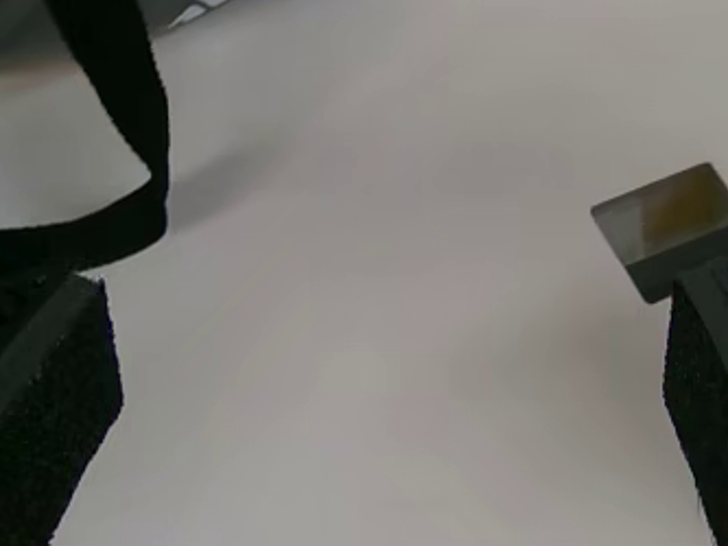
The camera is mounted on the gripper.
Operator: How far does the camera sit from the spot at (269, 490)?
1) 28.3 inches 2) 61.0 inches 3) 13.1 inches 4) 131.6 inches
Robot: 3
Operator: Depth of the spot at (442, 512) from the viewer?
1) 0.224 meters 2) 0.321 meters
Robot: 2
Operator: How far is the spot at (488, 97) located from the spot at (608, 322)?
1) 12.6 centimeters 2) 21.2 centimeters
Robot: 1
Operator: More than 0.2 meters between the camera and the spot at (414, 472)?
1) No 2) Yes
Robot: 2
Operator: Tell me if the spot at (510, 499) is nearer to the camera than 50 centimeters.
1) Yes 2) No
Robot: 1
